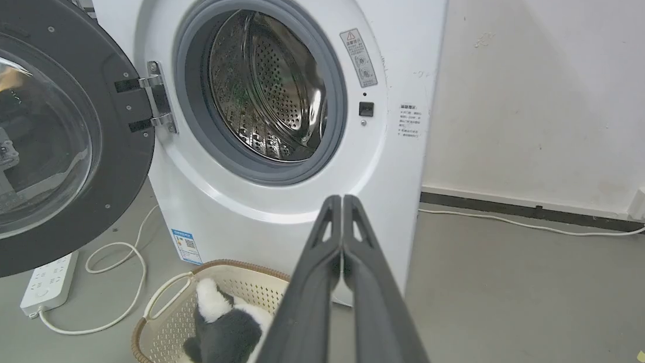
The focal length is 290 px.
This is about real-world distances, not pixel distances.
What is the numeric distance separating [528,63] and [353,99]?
0.617m

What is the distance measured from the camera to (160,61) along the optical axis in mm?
537

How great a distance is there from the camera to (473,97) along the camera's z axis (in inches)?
32.38

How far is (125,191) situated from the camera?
560mm

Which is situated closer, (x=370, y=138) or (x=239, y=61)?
(x=370, y=138)

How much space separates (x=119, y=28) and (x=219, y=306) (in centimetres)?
53.3

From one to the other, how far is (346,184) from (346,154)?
2.16 inches

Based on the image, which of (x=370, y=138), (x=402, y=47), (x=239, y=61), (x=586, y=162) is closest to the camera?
(x=402, y=47)

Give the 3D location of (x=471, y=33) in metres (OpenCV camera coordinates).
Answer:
(0.402, -0.400, 0.755)

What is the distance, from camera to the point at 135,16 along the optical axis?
19.39 inches

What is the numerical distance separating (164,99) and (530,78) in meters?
0.901

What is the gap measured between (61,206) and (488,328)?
2.715 feet

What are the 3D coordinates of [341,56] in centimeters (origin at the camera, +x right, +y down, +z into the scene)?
(2.8, -18.1, 41.6)

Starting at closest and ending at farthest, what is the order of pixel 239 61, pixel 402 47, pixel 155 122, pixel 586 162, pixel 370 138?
1. pixel 402 47
2. pixel 370 138
3. pixel 155 122
4. pixel 239 61
5. pixel 586 162

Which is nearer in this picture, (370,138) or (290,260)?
(370,138)

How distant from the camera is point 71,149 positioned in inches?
16.98

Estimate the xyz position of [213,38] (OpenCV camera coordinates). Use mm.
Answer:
(-202, -266, 543)

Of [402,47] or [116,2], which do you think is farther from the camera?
[116,2]

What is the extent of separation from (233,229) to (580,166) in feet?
3.243

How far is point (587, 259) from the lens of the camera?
75.1 centimetres

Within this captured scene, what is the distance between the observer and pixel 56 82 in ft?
1.296

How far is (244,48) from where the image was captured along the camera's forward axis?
0.664 m

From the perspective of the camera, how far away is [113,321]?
2.198 ft
